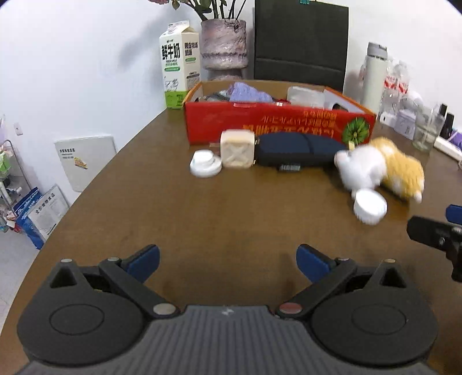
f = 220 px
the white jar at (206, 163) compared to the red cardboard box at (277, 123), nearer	white jar
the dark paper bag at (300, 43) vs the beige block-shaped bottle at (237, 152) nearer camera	beige block-shaped bottle
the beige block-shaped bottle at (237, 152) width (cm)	4.3
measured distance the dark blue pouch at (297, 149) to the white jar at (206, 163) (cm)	11.9
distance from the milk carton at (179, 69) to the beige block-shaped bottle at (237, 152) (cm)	32.4
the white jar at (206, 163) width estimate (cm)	4.0
